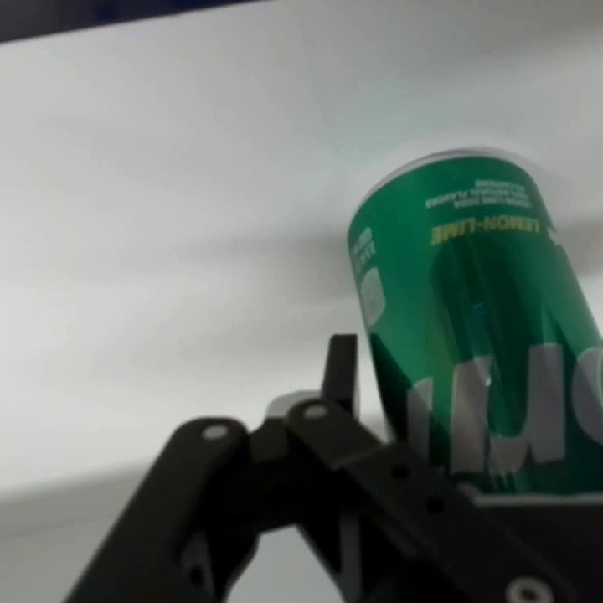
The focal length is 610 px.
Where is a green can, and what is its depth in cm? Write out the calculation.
Pixel: (481, 293)
Opposite edges: (380, 393), (590, 310)
Size in pixels = sqrt((590 - 380)^2 + (393 - 310)^2) = 226 px
True size: about 5.5 cm
Distance = focal length * true size / size in pixels = 610 * 5.5 / 226 = 14.8 cm
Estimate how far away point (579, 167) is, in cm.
17.9
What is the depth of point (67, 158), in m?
0.140
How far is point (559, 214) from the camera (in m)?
0.197
